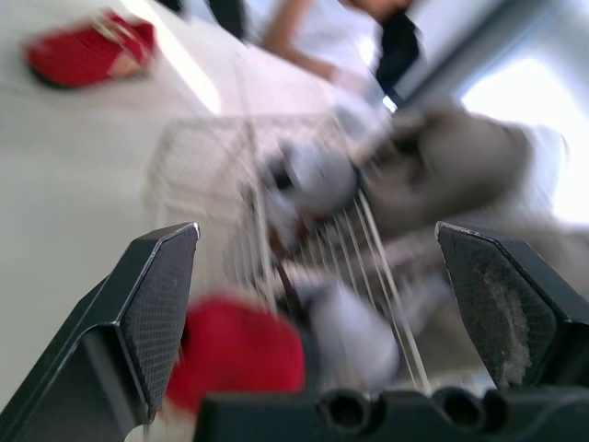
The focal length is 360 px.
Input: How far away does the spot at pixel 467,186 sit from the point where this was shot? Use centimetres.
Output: 22.0 centimetres
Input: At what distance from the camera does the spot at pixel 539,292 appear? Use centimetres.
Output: 6.3 centimetres
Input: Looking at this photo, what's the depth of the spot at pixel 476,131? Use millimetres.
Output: 208 millimetres
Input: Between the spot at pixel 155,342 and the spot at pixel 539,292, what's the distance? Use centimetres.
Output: 7.4 centimetres
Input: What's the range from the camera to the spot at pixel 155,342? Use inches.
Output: 2.8 inches
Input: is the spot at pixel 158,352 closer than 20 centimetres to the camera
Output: Yes
